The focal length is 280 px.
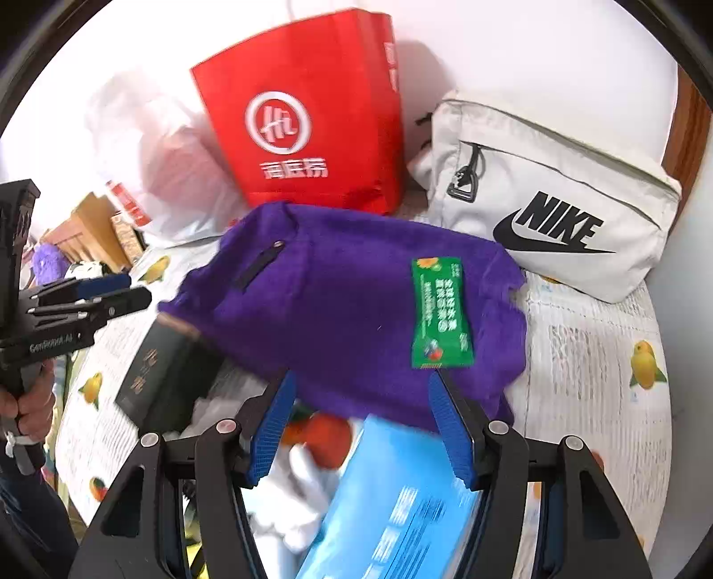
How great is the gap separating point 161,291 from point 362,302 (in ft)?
1.08

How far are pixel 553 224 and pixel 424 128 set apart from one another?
22.3 centimetres

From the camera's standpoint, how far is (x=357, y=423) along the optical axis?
21.7cm

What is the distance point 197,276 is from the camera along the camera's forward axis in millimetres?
294

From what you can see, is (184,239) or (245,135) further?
(184,239)

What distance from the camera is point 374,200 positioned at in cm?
31.6

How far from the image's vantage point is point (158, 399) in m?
0.19

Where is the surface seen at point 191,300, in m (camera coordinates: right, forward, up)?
(-0.206, 0.285, 0.003)

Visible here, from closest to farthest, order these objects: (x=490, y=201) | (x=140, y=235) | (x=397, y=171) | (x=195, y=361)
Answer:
1. (x=195, y=361)
2. (x=490, y=201)
3. (x=397, y=171)
4. (x=140, y=235)

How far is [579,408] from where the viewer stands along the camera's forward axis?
0.602 ft

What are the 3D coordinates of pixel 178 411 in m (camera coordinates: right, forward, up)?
(-0.175, 0.205, -0.104)

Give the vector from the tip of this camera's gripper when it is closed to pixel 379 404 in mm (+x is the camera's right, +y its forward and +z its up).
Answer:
(12, 71, -41)

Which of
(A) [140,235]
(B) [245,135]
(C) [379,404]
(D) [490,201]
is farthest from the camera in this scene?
(A) [140,235]

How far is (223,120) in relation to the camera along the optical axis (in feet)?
0.85

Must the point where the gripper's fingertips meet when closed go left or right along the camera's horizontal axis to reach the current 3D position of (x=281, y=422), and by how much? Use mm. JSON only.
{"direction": "left", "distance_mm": 32}

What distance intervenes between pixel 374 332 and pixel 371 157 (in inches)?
7.29

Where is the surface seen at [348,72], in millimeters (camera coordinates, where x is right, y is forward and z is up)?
(-13, 191, 217)

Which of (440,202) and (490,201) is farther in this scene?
(440,202)

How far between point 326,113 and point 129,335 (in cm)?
41.5

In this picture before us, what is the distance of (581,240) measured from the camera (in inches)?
8.28

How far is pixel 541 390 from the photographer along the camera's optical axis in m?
0.20

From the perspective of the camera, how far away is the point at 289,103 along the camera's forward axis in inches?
8.99

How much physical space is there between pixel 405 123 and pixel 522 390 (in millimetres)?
367

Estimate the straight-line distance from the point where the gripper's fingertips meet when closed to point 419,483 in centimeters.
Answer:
7.8

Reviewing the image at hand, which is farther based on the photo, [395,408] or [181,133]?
[181,133]

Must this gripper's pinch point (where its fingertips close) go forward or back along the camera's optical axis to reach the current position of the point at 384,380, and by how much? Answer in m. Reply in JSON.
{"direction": "forward", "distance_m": 0.103}

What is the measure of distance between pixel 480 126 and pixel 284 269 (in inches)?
10.95
